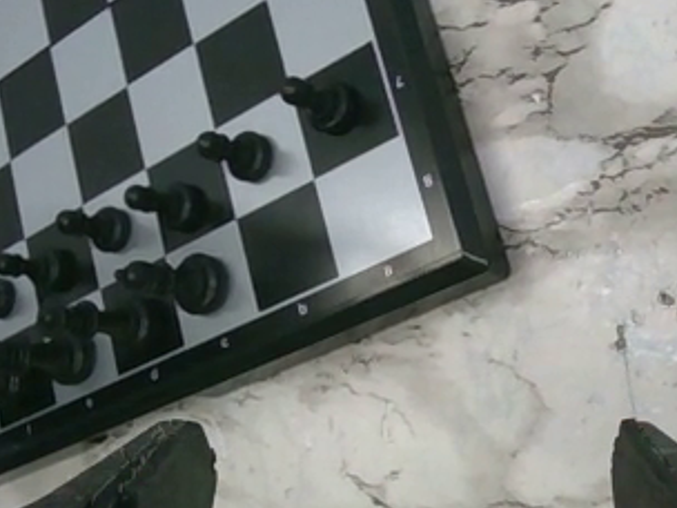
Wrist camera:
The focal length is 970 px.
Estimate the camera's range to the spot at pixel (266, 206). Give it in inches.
12.1 in or so.
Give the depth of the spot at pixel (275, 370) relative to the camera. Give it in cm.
It's 31.4 cm away.
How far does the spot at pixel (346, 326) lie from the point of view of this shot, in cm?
Roughly 28.6 cm from the viewpoint.
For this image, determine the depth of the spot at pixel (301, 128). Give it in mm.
Roughly 302 mm from the viewpoint.
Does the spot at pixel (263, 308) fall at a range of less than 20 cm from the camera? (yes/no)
no
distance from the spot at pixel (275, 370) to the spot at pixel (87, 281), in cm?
Straight line: 8.0 cm.
